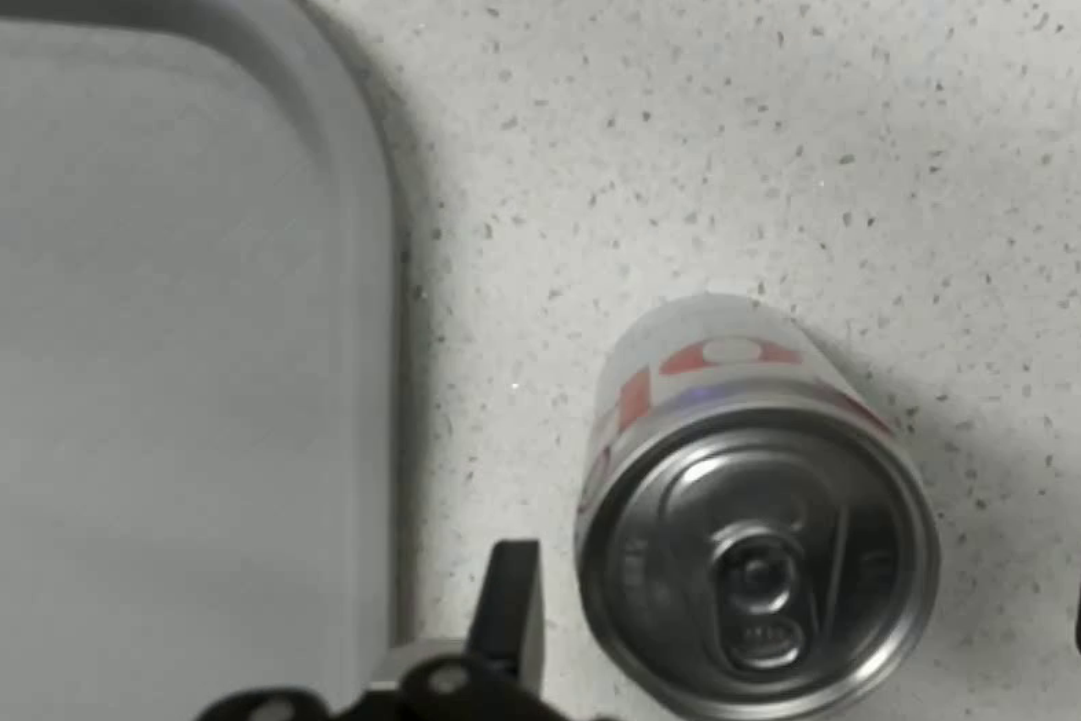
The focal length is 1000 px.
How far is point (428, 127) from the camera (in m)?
0.229
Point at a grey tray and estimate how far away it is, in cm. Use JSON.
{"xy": [68, 233], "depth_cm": 23.5}
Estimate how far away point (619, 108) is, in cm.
22.7
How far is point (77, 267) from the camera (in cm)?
23.8
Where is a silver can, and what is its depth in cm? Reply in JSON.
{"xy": [758, 538], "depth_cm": 14.7}
